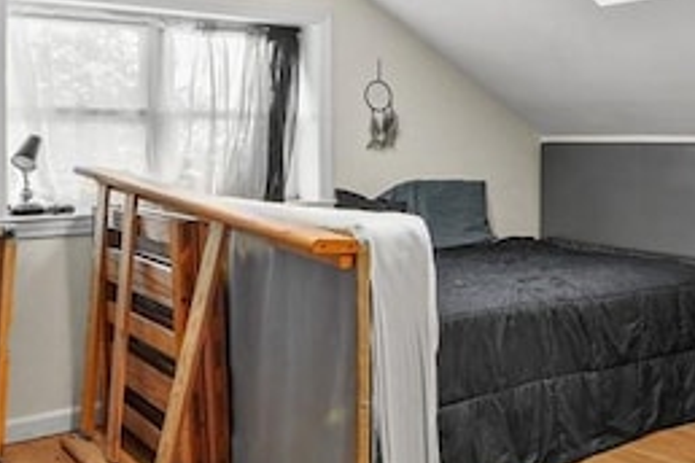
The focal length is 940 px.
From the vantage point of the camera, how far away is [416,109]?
16.5 ft

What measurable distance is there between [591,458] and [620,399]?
296 mm

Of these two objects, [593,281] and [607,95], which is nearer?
[593,281]

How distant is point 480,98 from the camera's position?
5253 millimetres

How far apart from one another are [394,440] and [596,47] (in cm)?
241

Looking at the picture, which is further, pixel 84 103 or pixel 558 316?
pixel 84 103

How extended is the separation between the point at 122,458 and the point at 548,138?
9.63 feet

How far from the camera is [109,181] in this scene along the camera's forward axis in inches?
146

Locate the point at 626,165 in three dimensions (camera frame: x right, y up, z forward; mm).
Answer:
(1452, 340, 4761)

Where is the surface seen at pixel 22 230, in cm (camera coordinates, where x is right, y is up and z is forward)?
(-125, 2, 413)

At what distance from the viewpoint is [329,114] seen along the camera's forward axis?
4.79 metres

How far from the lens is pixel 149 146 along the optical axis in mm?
4552

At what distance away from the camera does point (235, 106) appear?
15.3 ft

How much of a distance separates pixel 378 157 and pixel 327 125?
347mm

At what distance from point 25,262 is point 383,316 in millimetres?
2233

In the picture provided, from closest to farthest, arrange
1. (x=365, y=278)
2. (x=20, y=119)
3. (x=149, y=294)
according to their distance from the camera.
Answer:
(x=365, y=278)
(x=149, y=294)
(x=20, y=119)

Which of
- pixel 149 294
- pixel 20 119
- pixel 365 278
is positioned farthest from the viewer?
pixel 20 119

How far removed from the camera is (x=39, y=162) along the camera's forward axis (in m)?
4.37

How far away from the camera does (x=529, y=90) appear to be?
4.96 m

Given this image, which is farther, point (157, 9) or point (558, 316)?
point (157, 9)

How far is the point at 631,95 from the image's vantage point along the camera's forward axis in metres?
4.42

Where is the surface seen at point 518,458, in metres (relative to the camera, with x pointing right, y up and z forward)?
(0.61, -0.81, 3.36)

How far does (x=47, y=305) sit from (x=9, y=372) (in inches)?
11.3
